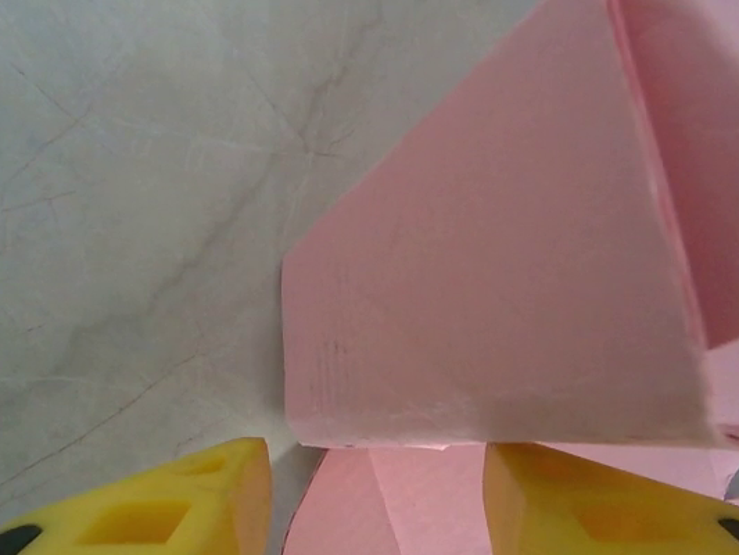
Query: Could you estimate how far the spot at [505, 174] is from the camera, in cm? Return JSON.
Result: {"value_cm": 6.7}
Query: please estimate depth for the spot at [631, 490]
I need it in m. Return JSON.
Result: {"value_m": 0.071}
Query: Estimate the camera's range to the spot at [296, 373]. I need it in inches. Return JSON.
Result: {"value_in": 4.9}
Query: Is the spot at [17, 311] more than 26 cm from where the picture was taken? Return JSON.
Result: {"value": false}
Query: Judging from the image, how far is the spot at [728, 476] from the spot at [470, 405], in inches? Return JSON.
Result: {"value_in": 8.1}
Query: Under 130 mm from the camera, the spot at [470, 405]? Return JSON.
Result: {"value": true}
